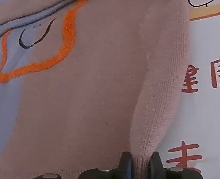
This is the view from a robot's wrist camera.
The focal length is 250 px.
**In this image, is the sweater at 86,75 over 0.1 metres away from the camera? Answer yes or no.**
yes

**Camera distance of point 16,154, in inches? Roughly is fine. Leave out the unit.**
8

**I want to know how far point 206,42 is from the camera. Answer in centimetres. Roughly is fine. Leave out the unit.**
20

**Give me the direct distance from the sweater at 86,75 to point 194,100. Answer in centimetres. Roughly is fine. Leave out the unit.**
10

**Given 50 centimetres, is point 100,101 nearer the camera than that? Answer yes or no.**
yes

